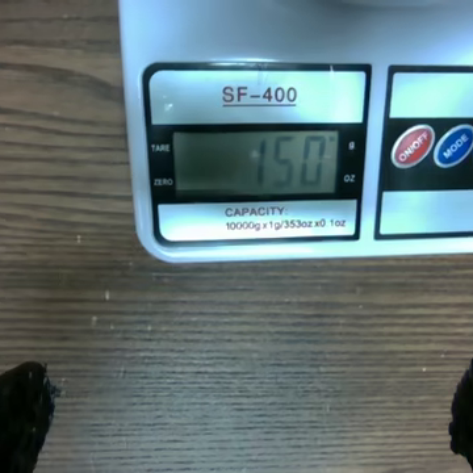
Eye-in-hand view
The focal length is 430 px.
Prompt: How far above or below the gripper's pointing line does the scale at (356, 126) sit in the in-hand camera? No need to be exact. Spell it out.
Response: Up: four centimetres.

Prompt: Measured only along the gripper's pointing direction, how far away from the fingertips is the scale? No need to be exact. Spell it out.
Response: Six centimetres.

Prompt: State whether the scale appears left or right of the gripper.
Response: Right.

